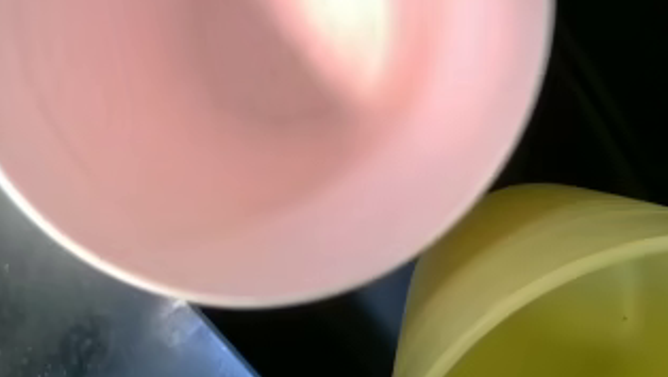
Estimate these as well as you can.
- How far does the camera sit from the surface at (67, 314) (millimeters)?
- Estimated at 178 millimeters.
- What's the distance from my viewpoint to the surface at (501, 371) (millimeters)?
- 149 millimeters, roughly.
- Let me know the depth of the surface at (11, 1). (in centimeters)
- Estimated at 9 centimeters.
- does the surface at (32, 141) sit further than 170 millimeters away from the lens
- nope
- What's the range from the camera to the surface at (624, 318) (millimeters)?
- Around 143 millimeters.
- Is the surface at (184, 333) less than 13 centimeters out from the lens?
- nope
